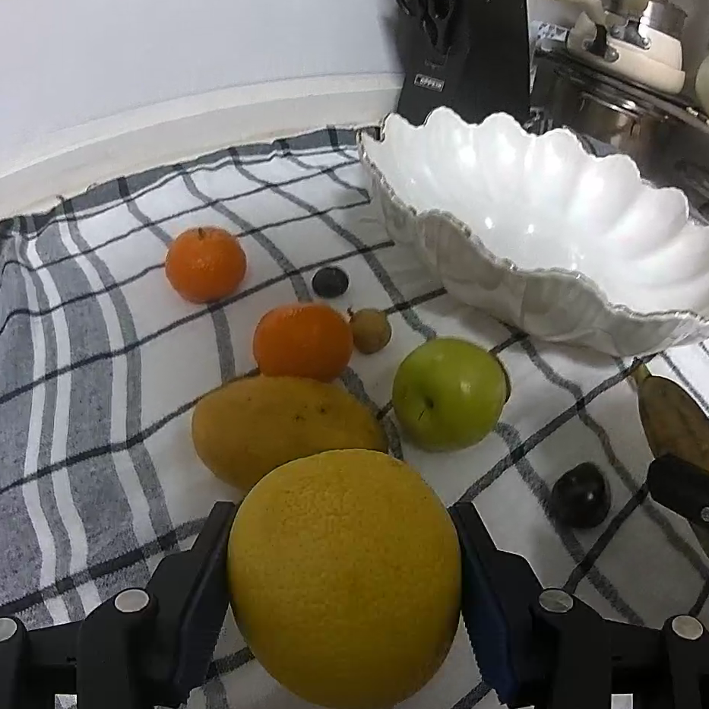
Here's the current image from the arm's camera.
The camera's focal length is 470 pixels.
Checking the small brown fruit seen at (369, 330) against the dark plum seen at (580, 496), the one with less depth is the dark plum.
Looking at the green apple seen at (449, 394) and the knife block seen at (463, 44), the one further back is the knife block.
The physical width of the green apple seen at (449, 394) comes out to 4.8cm.
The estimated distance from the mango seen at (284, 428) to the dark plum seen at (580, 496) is 12.5cm.
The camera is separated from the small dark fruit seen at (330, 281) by 26.9cm.
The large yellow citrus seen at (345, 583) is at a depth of 8.0cm.
